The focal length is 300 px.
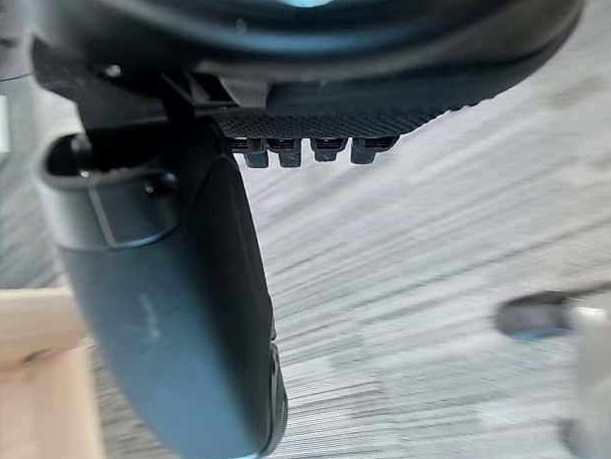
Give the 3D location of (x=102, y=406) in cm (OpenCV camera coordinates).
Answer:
(-70.5, 61.7, 106.0)

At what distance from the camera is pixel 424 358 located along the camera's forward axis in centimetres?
57.6

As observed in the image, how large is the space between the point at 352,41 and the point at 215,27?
2.0 cm

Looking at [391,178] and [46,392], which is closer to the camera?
[391,178]

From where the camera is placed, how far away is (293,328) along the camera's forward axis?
72.2 cm

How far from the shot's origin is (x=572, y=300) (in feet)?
1.538

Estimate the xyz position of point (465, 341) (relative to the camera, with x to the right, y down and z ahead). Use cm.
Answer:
(29.1, 20.3, 54.5)

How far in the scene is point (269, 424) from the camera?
83mm

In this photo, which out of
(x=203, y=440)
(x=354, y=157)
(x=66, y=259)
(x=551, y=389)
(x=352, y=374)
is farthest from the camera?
(x=352, y=374)

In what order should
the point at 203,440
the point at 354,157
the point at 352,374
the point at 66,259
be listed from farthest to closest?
the point at 352,374 → the point at 354,157 → the point at 203,440 → the point at 66,259

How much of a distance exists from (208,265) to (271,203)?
0.737m

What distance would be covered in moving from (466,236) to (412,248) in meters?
0.099

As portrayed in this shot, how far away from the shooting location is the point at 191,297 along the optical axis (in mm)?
56

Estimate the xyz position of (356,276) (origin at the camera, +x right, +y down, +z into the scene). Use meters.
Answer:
(0.111, 0.101, 0.654)

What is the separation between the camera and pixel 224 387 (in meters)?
0.069

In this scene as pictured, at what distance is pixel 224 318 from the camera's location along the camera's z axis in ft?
0.205

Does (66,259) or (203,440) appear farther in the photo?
(203,440)

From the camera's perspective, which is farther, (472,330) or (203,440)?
(472,330)

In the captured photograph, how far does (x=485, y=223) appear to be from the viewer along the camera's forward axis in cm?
54.4

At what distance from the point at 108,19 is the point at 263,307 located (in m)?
0.062

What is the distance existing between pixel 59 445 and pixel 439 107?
59.99 inches

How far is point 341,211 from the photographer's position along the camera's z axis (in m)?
0.685

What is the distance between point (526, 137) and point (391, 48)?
0.623 metres
